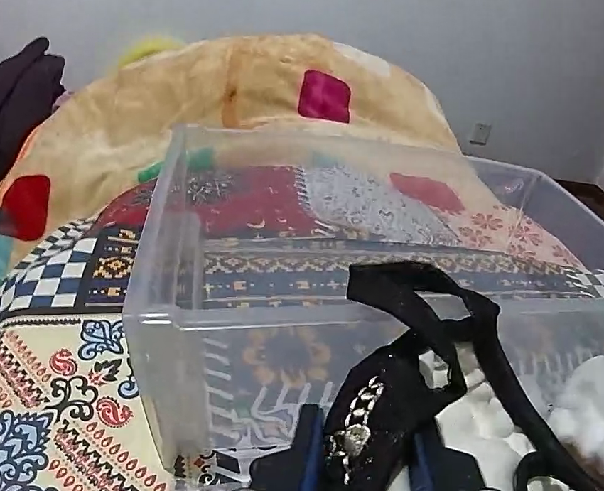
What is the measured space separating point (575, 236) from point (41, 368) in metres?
0.32

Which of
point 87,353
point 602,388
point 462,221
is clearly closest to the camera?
point 602,388

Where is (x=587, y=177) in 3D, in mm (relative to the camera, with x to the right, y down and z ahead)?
(1496, -415, 1964)

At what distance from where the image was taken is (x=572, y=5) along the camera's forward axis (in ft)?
4.54

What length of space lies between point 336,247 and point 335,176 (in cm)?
4.9

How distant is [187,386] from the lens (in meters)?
0.13

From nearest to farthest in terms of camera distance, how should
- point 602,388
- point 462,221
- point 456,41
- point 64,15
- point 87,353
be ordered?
1. point 602,388
2. point 87,353
3. point 462,221
4. point 64,15
5. point 456,41

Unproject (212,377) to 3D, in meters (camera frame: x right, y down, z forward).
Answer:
(-0.028, 0.039, 0.126)

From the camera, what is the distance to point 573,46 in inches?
59.19

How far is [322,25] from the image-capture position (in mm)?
1364

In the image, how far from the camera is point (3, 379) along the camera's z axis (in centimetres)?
16.6

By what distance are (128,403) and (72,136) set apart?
0.54 meters

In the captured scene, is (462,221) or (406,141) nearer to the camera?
(462,221)

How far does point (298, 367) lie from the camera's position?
13.1 centimetres

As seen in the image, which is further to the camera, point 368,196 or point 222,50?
point 222,50

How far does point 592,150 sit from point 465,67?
0.93 metres

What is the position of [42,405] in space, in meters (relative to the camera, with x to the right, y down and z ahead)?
(-0.119, 0.065, 0.160)

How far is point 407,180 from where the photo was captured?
28.4 centimetres

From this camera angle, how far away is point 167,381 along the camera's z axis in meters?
0.12

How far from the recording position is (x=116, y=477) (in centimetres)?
13.9

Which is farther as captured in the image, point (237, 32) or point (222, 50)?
point (237, 32)

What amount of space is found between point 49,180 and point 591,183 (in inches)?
94.98
